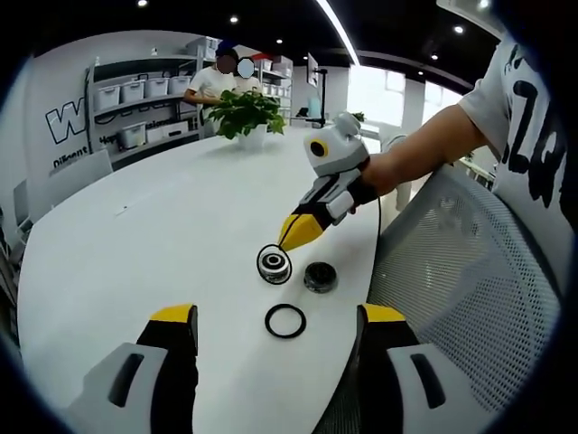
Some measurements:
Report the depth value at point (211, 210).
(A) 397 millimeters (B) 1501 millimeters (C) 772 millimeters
A
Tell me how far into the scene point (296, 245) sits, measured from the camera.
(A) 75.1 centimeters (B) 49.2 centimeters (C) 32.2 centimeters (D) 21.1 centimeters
D
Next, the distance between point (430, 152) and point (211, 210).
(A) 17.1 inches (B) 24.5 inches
A
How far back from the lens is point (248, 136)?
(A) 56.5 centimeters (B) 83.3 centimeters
B
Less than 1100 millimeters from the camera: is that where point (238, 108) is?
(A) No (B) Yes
B
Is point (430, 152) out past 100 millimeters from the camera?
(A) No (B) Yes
B
